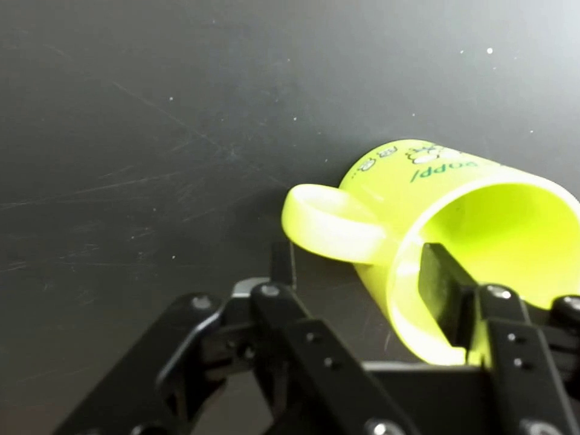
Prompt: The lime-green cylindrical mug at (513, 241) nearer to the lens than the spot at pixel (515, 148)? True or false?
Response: True.

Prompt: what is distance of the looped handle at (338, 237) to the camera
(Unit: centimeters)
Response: Approximately 17.0 centimeters.

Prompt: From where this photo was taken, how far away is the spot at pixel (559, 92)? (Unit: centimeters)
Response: Approximately 25.0 centimeters.

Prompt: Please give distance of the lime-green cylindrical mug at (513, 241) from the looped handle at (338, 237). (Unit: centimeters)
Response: Approximately 8.9 centimeters.

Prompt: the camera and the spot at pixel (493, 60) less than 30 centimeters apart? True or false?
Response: True.

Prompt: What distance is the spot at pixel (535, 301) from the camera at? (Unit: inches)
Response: Approximately 7.4 inches.

